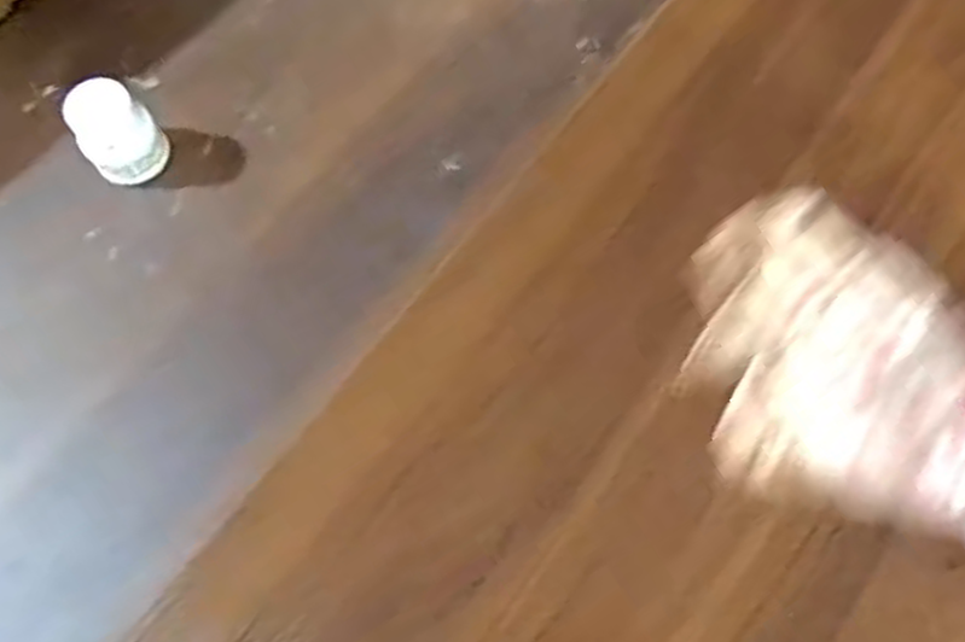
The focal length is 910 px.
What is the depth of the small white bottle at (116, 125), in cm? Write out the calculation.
Endpoints: (79, 83), (151, 181)
Physical span ~ 6.6 cm
Span in pixels = sqrt((151 - 79)**2 + (181 - 83)**2) = 122 px
Depth = focal length * physical span / span in pixels = 910 * 6.6 / 122 = 49.2 cm
